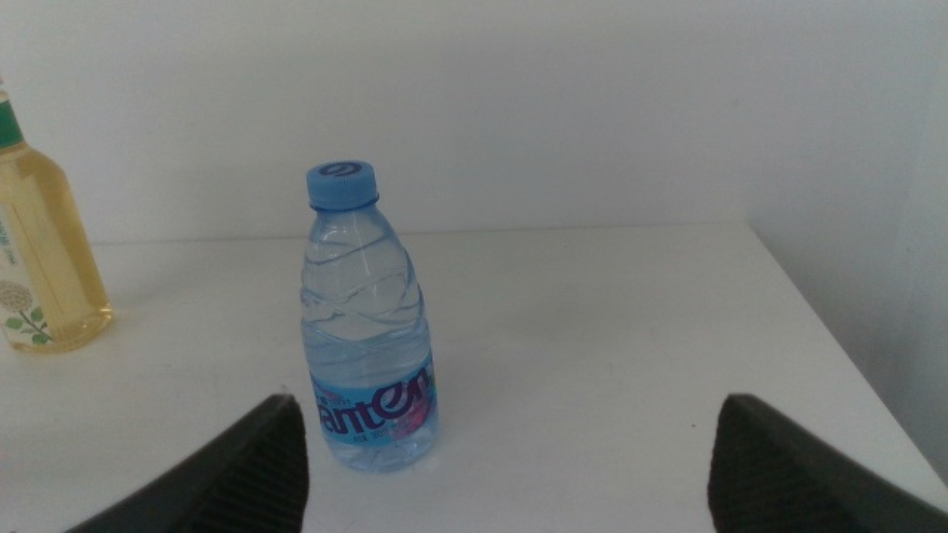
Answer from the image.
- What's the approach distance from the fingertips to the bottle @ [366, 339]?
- approximately 194 mm
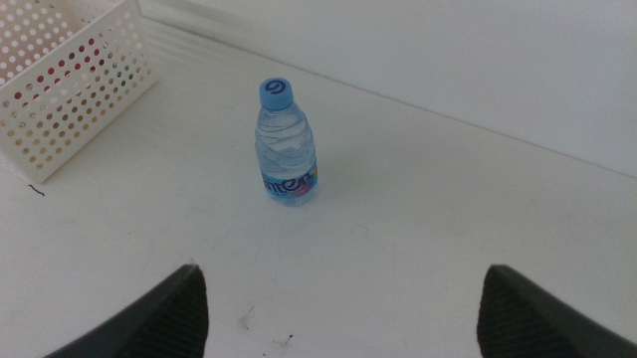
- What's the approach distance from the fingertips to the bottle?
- approximately 345 mm
